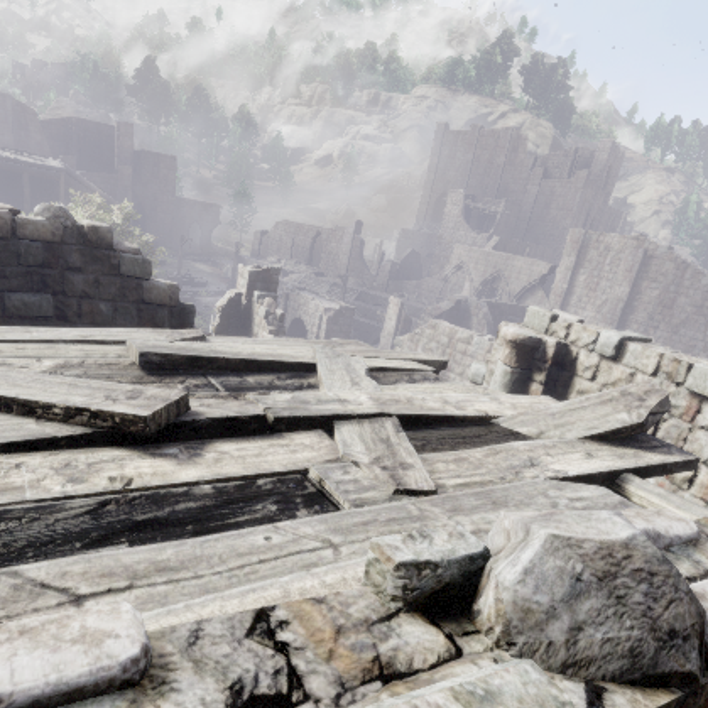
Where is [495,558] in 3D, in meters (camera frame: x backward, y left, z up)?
(-1.50, -0.40, -0.59)

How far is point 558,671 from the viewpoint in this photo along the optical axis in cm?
127

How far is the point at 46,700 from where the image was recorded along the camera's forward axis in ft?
2.92

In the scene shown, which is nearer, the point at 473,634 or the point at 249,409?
the point at 473,634

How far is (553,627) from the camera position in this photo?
4.27ft

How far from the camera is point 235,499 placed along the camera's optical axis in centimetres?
302

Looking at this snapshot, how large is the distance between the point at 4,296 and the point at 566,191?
66.2 m

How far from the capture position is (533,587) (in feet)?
4.40

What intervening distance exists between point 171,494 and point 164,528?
37 centimetres

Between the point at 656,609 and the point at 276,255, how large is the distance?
2640 inches

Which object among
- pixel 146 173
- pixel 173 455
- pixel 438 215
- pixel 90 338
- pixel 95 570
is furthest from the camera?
pixel 438 215

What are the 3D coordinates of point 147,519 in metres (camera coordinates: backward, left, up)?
(-2.67, 1.08, -0.87)

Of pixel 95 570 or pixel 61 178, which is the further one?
pixel 61 178

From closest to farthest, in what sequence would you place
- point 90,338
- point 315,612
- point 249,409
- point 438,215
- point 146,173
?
point 315,612 < point 249,409 < point 90,338 < point 146,173 < point 438,215

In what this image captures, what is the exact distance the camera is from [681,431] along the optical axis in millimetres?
7477

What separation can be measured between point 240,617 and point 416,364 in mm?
6304

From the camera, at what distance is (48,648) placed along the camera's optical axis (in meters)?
0.94

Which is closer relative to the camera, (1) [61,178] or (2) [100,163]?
(1) [61,178]

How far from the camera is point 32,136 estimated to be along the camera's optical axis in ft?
166

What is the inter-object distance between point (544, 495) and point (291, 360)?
3.28 meters

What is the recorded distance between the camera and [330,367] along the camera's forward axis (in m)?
5.94

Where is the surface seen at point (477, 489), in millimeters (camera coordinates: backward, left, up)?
(-3502, -801, -899)

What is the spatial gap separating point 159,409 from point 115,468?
510mm
